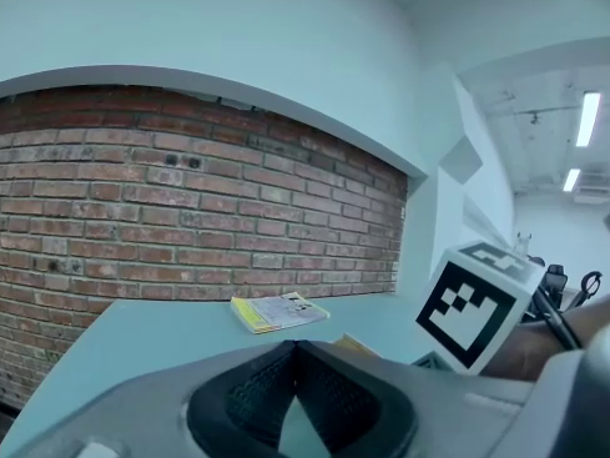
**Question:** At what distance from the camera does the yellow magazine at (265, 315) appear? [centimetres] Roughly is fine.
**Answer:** 51

